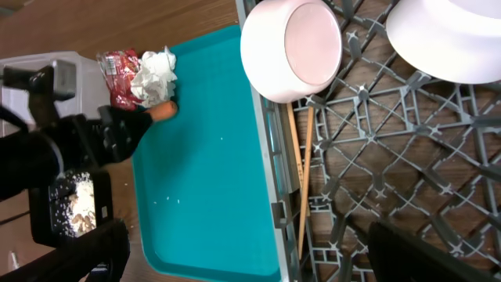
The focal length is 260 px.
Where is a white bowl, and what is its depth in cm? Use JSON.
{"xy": [291, 49], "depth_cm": 24.2}
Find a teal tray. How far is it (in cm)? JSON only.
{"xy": [207, 234], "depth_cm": 44.5}
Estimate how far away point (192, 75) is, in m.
0.445
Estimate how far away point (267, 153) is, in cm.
28.3
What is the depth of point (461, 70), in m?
0.212
